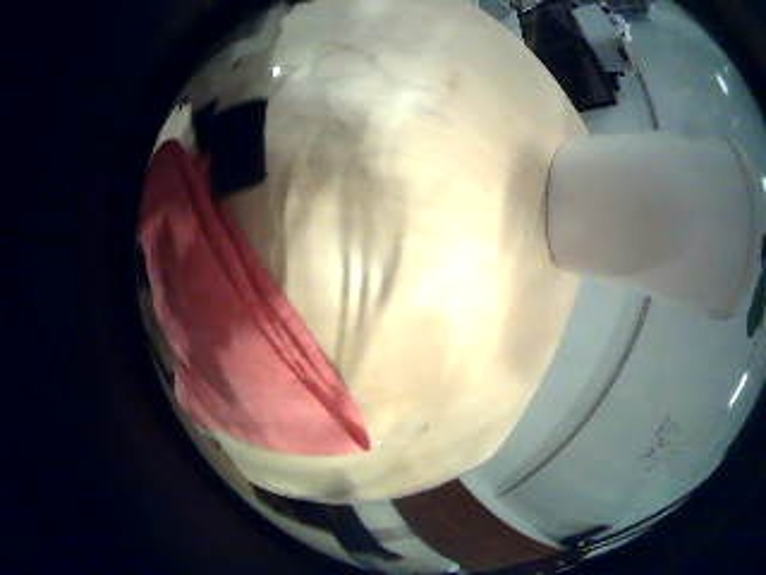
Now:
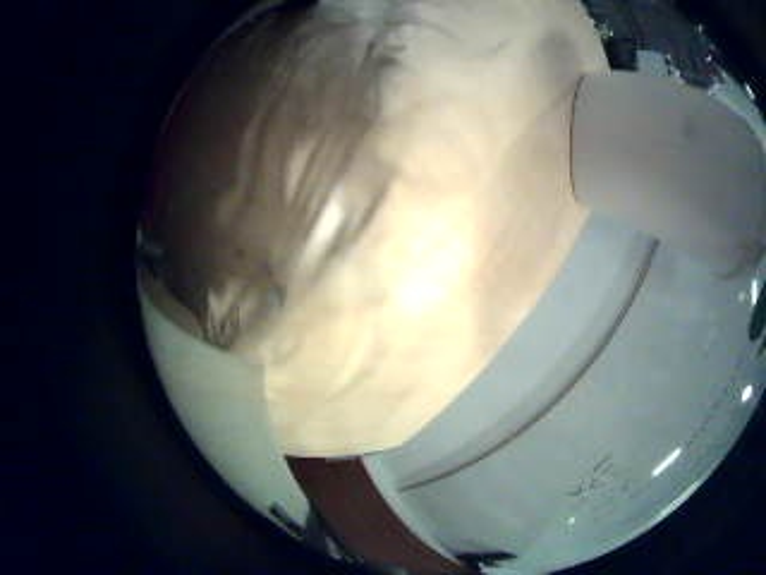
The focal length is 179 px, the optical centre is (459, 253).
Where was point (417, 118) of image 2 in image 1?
[456, 350]
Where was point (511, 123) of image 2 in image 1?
[503, 300]
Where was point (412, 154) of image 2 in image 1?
[460, 361]
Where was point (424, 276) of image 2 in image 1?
[482, 386]
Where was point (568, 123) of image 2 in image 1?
[546, 238]
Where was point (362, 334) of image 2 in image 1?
[460, 418]
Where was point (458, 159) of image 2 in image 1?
[481, 344]
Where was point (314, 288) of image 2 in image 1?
[437, 417]
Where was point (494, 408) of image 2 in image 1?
[562, 403]
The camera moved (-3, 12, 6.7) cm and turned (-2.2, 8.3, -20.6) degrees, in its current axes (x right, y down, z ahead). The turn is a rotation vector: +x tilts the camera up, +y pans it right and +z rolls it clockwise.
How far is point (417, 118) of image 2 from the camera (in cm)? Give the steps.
In image 1: (456, 350)
Lens distortion: too large to triangulate
Depth by eye ≈ 6.4 cm
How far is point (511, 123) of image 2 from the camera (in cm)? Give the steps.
In image 1: (503, 300)
Lens distortion: too large to triangulate
Depth by eye ≈ 9.0 cm
